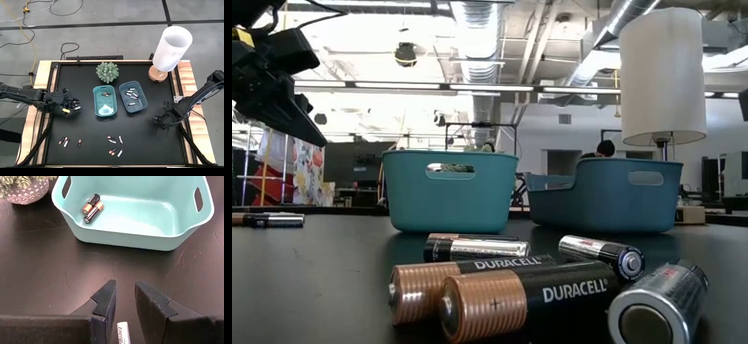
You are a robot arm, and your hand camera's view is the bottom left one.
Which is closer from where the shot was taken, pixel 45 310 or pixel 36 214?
pixel 45 310

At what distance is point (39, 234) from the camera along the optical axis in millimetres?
260

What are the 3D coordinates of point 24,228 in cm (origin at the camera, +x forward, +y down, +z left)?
(26.6, -5.6, 15.5)

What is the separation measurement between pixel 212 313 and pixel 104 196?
0.262m

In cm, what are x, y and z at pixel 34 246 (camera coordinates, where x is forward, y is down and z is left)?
(24.7, -2.2, 12.7)

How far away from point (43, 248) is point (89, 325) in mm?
240

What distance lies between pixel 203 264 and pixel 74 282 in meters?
0.198

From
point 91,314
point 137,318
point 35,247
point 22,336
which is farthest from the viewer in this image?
point 35,247

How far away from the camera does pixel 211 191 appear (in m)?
0.326

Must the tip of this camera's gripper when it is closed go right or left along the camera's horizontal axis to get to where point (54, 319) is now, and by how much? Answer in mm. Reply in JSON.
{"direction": "left", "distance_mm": 24}

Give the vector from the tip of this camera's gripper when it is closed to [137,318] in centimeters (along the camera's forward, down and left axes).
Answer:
(8.5, 5.6, -2.3)

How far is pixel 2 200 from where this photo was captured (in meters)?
0.300

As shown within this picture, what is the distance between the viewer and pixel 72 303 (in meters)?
0.203

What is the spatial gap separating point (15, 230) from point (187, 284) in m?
0.294

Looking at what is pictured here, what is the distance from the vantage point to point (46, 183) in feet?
0.893

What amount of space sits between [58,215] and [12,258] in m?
0.110

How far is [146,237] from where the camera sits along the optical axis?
0.650 feet

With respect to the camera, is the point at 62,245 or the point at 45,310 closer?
the point at 45,310

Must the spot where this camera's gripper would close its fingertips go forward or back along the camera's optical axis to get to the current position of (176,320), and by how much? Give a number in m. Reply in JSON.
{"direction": "back", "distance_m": 0.055}

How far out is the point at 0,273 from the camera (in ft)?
0.730

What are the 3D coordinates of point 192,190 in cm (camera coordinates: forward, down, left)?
(23.4, -10.8, -12.4)

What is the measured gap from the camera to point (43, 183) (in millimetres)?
266

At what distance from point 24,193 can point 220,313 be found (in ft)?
1.140

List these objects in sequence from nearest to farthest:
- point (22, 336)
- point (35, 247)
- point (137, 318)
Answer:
point (22, 336) → point (137, 318) → point (35, 247)

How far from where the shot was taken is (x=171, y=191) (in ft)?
0.877

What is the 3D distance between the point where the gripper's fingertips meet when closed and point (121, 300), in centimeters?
10.3

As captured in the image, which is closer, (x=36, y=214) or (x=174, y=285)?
(x=174, y=285)
